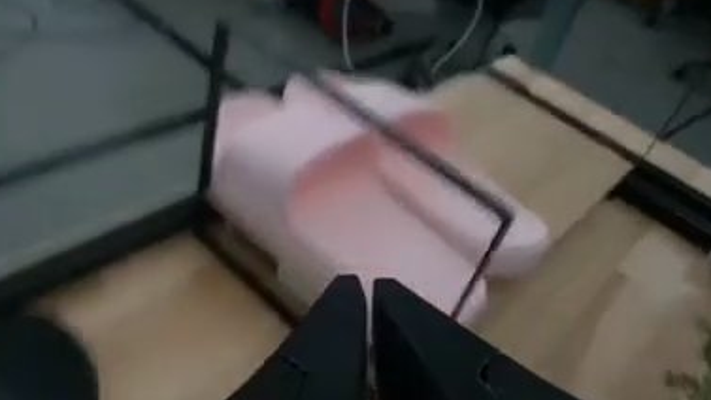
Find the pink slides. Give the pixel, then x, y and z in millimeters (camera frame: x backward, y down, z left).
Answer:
[355,189], at (-434, -7, 1)

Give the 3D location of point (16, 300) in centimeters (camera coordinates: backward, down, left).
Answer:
(-36.6, 6.3, 21.2)

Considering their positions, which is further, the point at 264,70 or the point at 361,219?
the point at 264,70

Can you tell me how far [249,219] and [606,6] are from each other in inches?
167.67

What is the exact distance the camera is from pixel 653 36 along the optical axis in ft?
12.840

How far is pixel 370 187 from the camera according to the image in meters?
0.442

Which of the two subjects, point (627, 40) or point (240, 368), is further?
point (627, 40)

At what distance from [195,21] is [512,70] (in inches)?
77.79

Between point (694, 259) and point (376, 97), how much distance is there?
367mm

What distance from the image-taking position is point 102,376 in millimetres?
357

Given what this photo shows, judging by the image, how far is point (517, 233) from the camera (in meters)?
0.437

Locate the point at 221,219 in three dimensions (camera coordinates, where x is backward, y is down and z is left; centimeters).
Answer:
(-44.4, 1.5, 9.9)

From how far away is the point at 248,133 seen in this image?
16.89 inches

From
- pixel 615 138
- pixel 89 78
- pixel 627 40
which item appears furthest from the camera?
pixel 627 40

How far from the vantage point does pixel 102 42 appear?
219.3cm

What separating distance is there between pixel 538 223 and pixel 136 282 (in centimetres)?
28.9

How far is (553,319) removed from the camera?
501 millimetres

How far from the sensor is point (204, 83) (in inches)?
86.07
